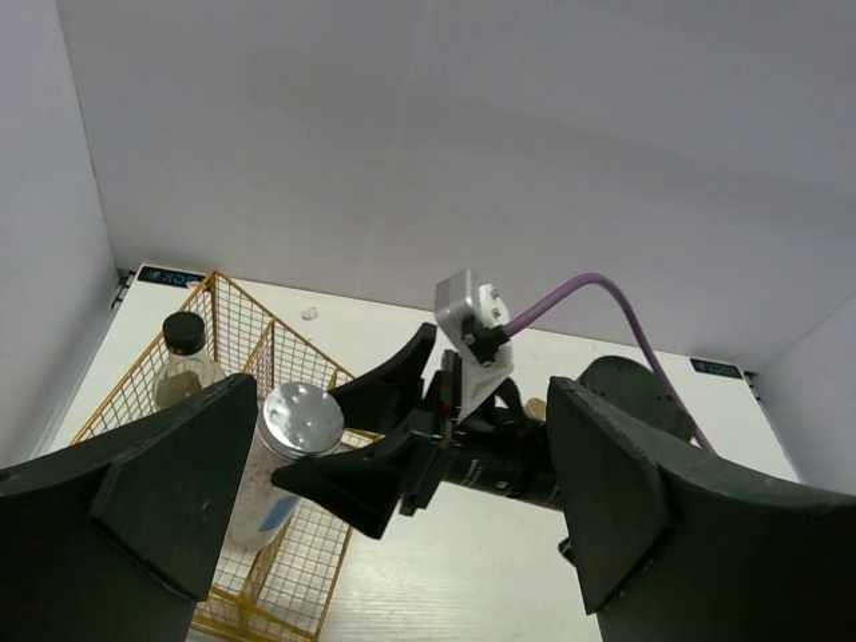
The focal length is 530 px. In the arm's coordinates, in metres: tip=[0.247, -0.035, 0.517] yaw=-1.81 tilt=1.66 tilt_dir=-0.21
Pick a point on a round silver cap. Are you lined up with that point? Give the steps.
Round silver cap: at (301, 421)
Going straight down, the gripper lands: below the image
Gap right in the image ≈ -0.022 m
Gap up in the image ≈ 0.104 m
Image right, in the arm's axes = (cos(yaw), sin(yaw)) = (cos(-1.81), sin(-1.81)) = (-0.237, -0.972)
Image up, in the arm's axes = (-sin(yaw), cos(yaw)) = (0.972, -0.237)
Move = gap right * image right + gap up * image up = -0.022 * (-0.237, -0.972) + 0.104 * (0.972, -0.237) = (0.106, -0.003) m
Goal = tip + move = (0.247, -0.035) + (0.106, -0.003) = (0.353, -0.038) m
Length of the move = sqrt(0.106^2 + (-0.003)^2) = 0.106 m
Lined up (within 0.02 m)? 0.106 >= 0.02, so no
